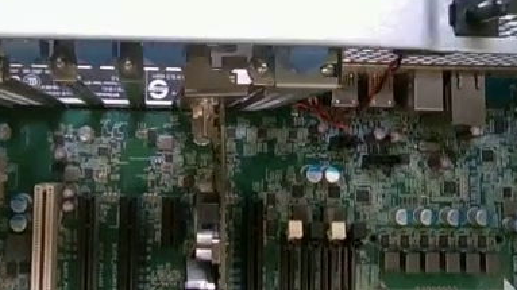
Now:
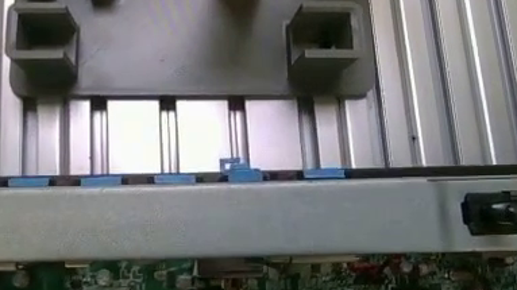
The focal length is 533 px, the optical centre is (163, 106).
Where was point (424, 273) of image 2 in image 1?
[395, 141]
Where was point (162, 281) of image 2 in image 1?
[143, 139]
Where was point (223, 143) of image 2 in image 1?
hidden
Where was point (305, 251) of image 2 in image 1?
[295, 41]
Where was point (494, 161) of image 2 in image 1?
hidden
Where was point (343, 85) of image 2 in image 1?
out of view
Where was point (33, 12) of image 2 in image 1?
out of view
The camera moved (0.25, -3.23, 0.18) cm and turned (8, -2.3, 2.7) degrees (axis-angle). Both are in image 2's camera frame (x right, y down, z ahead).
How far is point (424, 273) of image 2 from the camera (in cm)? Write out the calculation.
Same point in image 1: (395, 141)
Lens distortion: small
Corrected for the turn = (395, 141) rotated by (-8, 2.3, -2.7) degrees = (429, 206)
Parallax in y = 206 − 273 = -67 px
Pixels from centre = 206 − 106 = 100 px
Depth = (focal length × move down − pixels from centre × move ahead) / parallax = (533 × (-3.23) − 100 × 0.18) / (-67) = (-1721.59 − 18) / (-67) = -1739.59 / (-67) = 26.0 cm
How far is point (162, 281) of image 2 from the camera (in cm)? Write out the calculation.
Same point in image 1: (143, 139)
Lens distortion: small
Corrected for the turn = (143, 139) rotated by (-8, 2.3, -2.7) degrees = (168, 215)
Parallax in y = 215 − 281 = -66 px
Pixels from centre = 215 − 106 = 109 px
Depth = (focal length × move down − pixels from centre × move ahead) / parallax = (533 × (-3.23) − 109 × 0.18) / (-66) = (-1721.59 − 19.62) / (-66) = -1741.21 / (-66) = 26.4 cm
